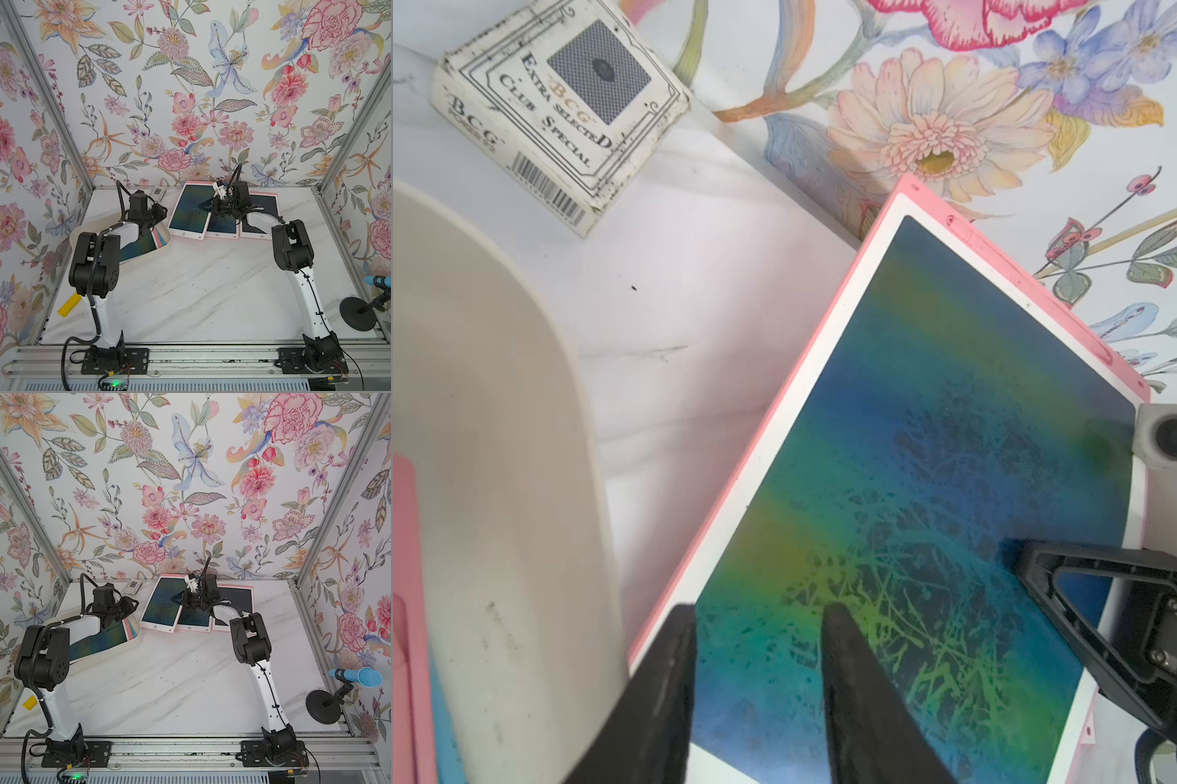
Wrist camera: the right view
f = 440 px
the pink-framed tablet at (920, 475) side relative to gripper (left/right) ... right
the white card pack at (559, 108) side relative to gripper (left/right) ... left
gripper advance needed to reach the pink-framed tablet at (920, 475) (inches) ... 3.5
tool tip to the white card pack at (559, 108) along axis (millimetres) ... 132
